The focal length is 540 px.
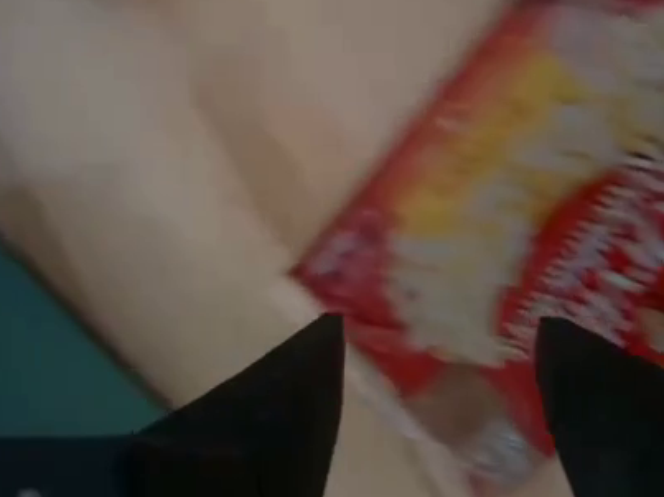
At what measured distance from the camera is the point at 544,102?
0.146 metres

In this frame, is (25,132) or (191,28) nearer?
(191,28)

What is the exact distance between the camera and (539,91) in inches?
5.77

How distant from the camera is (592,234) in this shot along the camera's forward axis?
144mm

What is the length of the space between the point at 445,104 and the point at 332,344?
9.9 cm

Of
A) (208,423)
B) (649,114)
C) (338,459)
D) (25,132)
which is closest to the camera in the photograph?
(208,423)

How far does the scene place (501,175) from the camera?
6.09 inches

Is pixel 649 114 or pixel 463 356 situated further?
pixel 463 356

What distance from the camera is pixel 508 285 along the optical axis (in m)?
0.159

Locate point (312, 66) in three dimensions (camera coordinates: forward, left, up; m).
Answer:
(0.190, 0.006, 0.064)

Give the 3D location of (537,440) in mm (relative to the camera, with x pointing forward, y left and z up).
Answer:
(161, -65, -61)

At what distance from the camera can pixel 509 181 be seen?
0.154 meters

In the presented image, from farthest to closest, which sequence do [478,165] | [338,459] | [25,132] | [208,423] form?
1. [25,132]
2. [338,459]
3. [478,165]
4. [208,423]

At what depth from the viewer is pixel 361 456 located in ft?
0.679

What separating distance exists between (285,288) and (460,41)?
11.0 cm

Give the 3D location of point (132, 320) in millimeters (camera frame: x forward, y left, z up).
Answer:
(257, 90, -33)

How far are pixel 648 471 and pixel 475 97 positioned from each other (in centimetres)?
11.8

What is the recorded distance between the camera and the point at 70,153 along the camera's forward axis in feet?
0.852

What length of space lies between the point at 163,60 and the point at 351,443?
0.169 meters

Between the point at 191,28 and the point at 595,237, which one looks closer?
the point at 595,237

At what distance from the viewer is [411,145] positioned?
169 mm

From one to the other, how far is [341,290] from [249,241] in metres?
0.050

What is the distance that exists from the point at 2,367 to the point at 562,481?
216 millimetres
